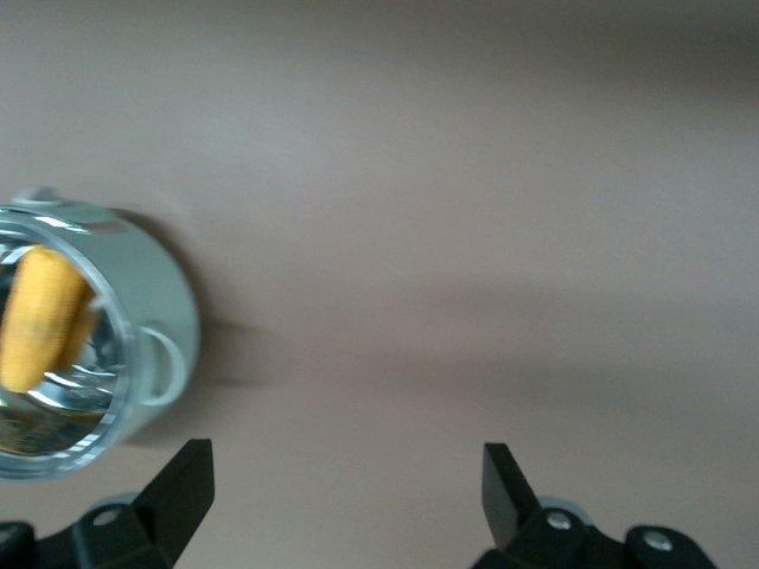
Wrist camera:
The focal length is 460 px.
| fingertip-to-corn @ (49, 289) lateral offset | 283mm to the left. |
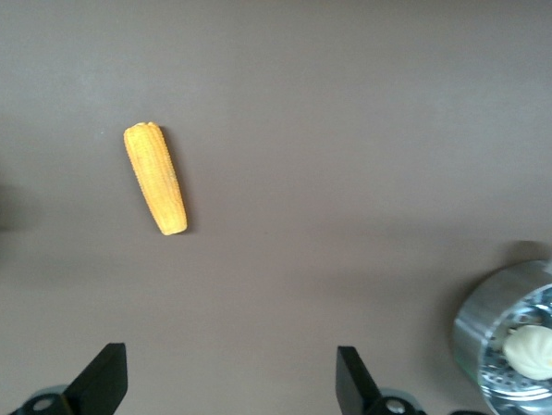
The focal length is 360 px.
| fingertip-to-corn @ (143, 138) lateral offset | 136mm to the left. |
